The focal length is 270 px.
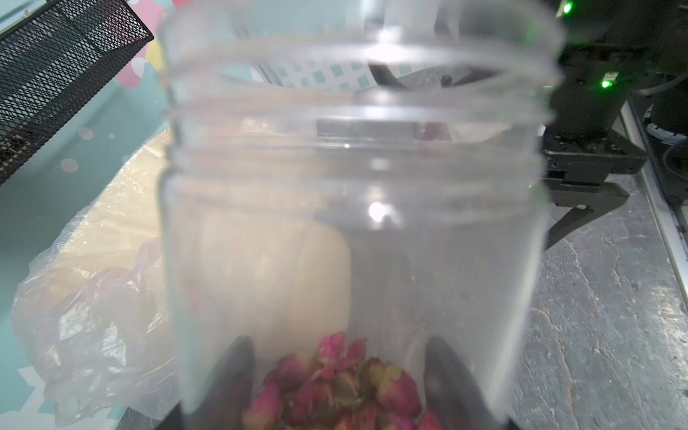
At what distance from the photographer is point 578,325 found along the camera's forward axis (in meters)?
0.267

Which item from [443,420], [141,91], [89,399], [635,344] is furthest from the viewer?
[141,91]

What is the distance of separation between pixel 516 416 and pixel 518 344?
60mm

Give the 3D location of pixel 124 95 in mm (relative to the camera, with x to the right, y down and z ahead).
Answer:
(-432, -220, 511)

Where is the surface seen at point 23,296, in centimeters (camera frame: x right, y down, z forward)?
(-25.0, 5.9, 20.6)

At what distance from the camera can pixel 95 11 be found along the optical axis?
1.262 ft

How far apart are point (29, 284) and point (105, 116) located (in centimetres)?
40.4

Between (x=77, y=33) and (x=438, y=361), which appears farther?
(x=77, y=33)

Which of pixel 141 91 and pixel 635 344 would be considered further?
pixel 141 91

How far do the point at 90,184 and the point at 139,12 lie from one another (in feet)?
1.121

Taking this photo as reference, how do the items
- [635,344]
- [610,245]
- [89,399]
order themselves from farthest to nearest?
[610,245] > [635,344] > [89,399]

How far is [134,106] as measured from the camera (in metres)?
0.527

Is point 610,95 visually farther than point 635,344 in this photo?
No

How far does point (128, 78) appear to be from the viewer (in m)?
0.516

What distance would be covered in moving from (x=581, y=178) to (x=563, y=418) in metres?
0.192

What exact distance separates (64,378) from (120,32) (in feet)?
1.557

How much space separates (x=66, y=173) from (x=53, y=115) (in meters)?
0.189

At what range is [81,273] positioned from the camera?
0.223 meters

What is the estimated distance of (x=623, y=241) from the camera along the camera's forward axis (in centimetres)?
28.5

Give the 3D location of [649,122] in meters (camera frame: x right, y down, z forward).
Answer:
(0.355, -0.102, 0.318)

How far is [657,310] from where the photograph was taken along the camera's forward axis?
24.9 cm

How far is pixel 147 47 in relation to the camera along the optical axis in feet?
1.785

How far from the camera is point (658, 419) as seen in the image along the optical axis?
0.720ft
